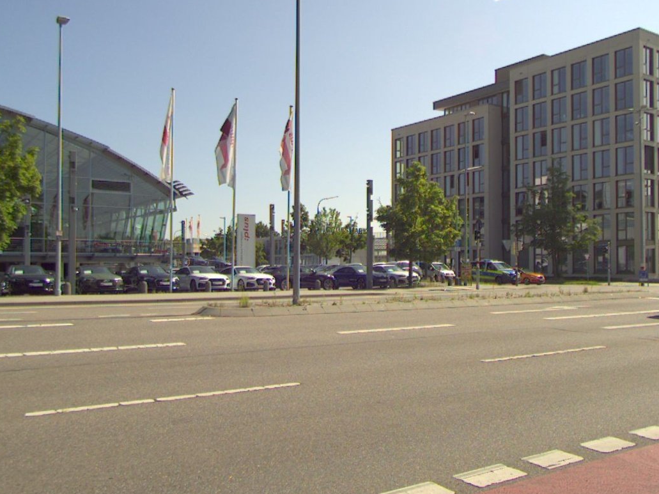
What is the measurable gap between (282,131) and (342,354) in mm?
22455

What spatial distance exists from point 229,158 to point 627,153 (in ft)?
184

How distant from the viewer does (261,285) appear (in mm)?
29116

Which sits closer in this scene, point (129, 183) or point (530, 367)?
point (530, 367)

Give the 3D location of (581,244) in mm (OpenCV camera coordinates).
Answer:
(29404, -261, 75475)

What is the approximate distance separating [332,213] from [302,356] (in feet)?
170

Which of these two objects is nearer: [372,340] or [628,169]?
[372,340]

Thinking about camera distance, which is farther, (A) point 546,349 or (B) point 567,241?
(B) point 567,241

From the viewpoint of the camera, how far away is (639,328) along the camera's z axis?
12826mm

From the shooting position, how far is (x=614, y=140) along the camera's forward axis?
7231cm

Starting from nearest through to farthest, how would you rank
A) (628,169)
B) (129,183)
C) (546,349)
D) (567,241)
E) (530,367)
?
(530,367), (546,349), (129,183), (628,169), (567,241)

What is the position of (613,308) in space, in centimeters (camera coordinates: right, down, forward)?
(757, 160, 1729)

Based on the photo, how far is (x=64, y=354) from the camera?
8659 millimetres

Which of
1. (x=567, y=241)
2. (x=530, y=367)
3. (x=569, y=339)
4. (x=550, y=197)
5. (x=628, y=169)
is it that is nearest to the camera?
(x=530, y=367)

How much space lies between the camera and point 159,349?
897cm

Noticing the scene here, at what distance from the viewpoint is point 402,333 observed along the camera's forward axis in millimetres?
11303

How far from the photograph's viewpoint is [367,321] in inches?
522

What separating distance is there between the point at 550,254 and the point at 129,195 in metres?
41.9

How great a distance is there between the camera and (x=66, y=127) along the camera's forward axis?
4154cm

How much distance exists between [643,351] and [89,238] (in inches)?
1516

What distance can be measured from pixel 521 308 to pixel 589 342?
20.3 ft

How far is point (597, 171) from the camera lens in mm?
74144

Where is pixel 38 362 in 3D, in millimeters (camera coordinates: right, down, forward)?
(-3768, 1433, 7933)
